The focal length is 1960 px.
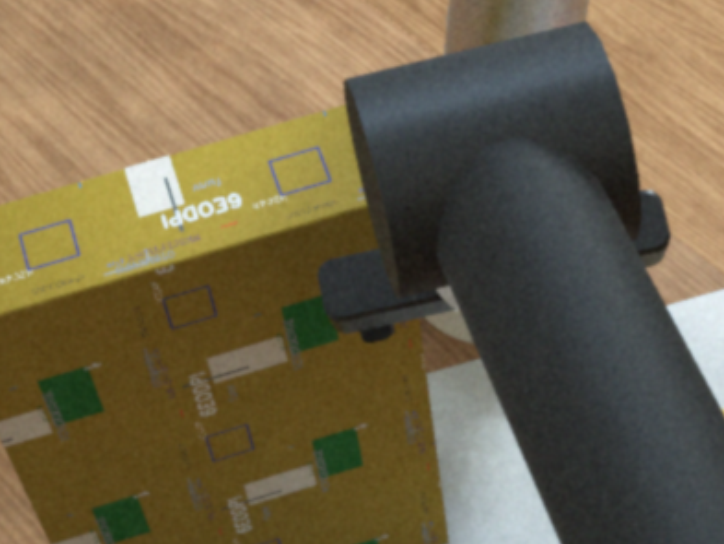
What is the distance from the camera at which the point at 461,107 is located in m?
0.564

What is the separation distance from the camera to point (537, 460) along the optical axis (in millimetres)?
502

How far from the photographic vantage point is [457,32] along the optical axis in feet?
3.105

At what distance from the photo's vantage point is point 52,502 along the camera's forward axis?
0.887 meters

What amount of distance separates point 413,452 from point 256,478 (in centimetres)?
7.8

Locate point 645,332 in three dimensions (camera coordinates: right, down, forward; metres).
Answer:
(0.073, 0.016, 0.506)

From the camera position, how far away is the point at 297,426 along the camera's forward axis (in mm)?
897

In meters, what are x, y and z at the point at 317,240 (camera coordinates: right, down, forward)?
(-0.018, -0.013, 0.799)

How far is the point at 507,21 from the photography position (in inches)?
36.05

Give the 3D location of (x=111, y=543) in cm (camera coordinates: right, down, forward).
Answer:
(-11.8, 12.8, 92.7)

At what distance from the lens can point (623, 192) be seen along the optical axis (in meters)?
0.569

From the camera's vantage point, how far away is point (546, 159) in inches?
21.87

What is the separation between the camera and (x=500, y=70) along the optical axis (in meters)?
0.570
